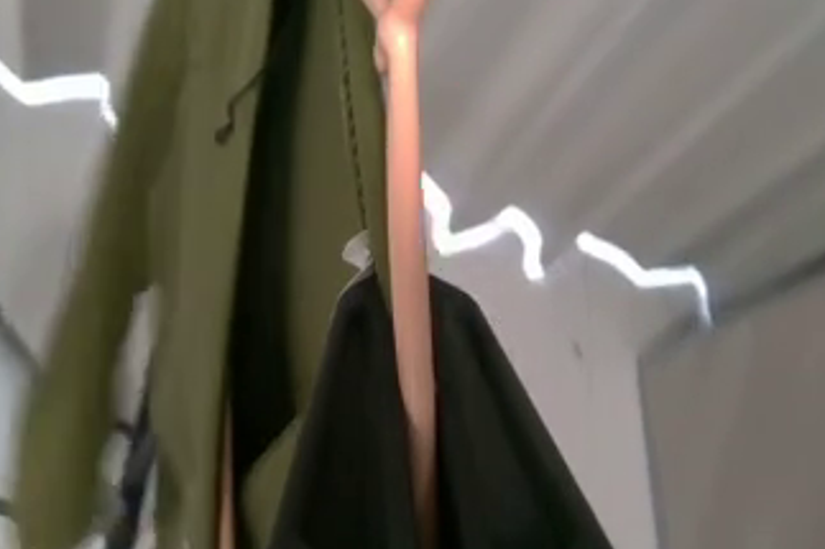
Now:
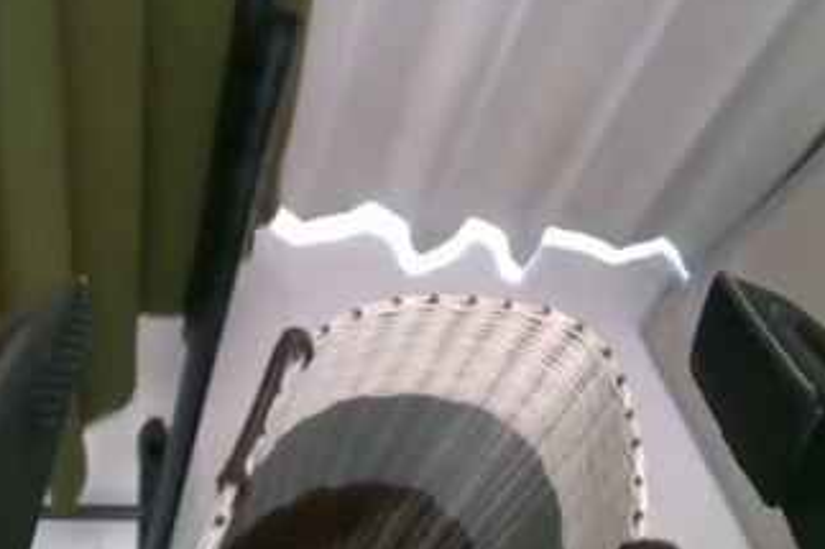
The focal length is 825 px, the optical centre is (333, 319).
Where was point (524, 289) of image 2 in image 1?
[543, 290]
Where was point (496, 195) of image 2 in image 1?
[545, 190]
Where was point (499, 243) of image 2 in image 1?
[532, 238]
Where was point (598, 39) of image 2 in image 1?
[671, 93]
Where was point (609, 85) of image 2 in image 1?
[672, 134]
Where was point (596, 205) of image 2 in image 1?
[642, 225]
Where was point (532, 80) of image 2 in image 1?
[598, 112]
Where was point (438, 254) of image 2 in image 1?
[470, 234]
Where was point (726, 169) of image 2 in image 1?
[771, 230]
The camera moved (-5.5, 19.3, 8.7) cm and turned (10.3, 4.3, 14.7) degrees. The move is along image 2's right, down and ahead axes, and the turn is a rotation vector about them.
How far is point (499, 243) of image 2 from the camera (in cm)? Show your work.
Same point in image 1: (532, 238)
Lens distortion: small
Corrected for the turn = (532, 238) rotated by (-10.3, -4.3, -14.7) degrees = (459, 346)
Disparity in y = 346 − 243 = 103 px
Pixels from centre = 346 − 319 = 27 px
Depth = (focal length × move down − pixels from centre × move ahead) ÷ disparity = (825 × 19.3 − 27 × 8.7) ÷ 103 = (15922.5 − 234.9) ÷ 103 = 15687.6 ÷ 103 = 152.3 cm
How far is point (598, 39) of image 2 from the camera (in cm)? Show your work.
Same point in image 1: (671, 93)
Lens distortion: small
Corrected for the turn = (671, 93) rotated by (-10.3, -4.3, -14.7) degrees = (544, 184)
Disparity in y = 184 − 39 = 145 px
Pixels from centre = 184 − 319 = -135 px
Depth = (focal length × move down − pixels from centre × move ahead) ÷ disparity = (825 × 19.3 − (-135) × 8.7) ÷ 145 = (15922.5 − (-1174.5)) ÷ 145 = 17097 ÷ 145 = 117.9 cm
